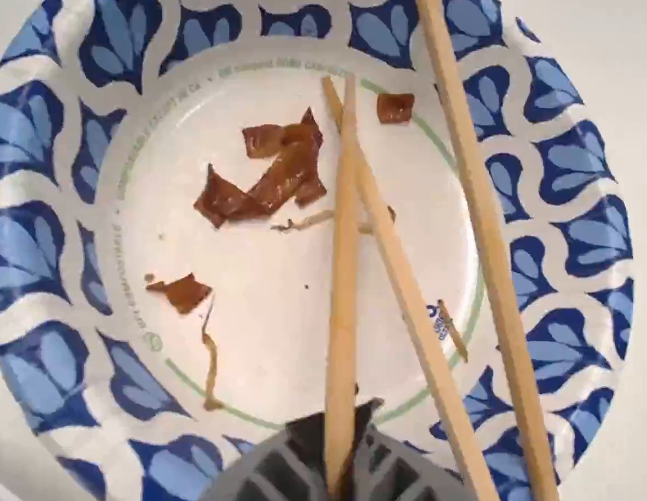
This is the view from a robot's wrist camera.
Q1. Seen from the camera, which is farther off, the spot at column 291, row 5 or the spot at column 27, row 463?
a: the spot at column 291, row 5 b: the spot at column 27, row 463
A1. a

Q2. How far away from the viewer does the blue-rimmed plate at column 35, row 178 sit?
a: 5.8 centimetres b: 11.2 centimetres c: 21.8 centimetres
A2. b

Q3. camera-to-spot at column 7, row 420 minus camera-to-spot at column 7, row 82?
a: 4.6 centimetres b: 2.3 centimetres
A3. b

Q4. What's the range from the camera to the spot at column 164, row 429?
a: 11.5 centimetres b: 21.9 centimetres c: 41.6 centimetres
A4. a

